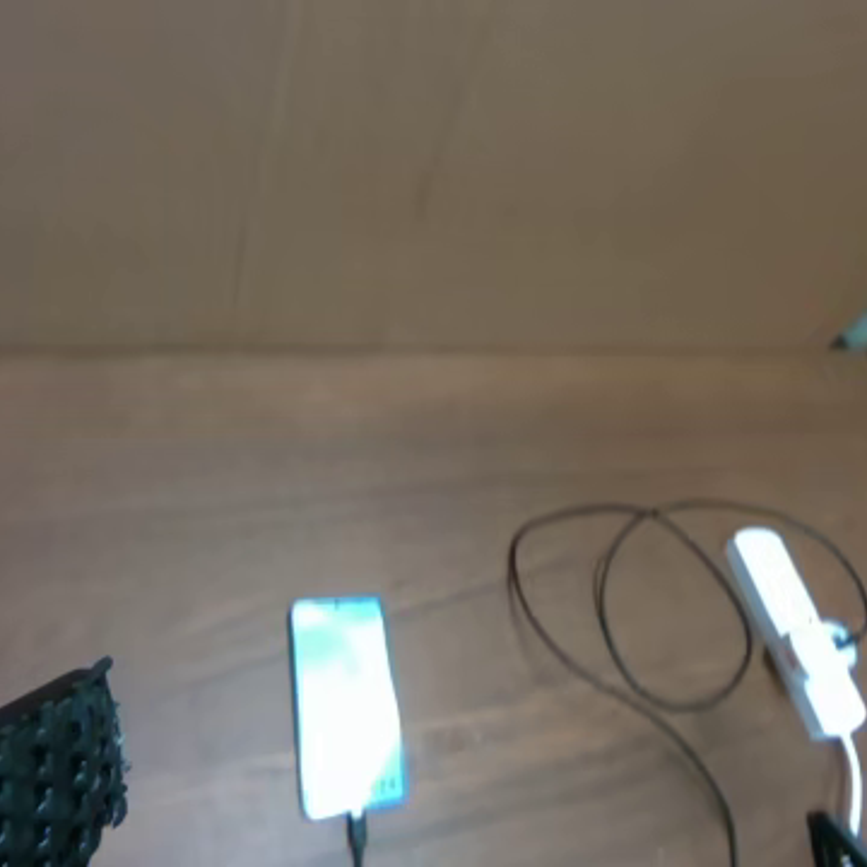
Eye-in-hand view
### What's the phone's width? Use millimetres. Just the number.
76

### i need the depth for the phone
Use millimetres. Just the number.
603

